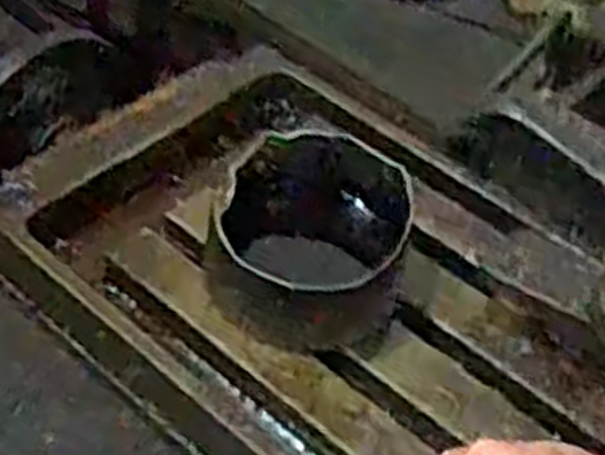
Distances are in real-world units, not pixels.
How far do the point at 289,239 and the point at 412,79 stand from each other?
3.136ft

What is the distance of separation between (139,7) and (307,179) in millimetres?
1247

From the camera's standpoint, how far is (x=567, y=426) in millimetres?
539

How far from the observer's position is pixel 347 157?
585mm

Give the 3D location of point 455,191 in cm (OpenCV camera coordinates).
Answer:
(9.2, -2.2, 65.0)

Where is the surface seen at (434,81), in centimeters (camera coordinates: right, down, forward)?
(18.8, -20.9, 152.1)

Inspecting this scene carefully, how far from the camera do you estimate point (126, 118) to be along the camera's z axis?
677mm

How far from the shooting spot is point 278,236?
584 mm

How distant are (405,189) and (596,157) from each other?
15.0cm

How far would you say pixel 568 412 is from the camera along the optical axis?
0.543 m

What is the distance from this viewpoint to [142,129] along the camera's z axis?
2.205 feet

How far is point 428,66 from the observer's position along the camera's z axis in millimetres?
1512

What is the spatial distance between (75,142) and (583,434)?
339 millimetres

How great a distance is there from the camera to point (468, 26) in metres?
1.541

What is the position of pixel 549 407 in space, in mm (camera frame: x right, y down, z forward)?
(122, 89, 544)

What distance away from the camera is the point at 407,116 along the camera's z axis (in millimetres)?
1319
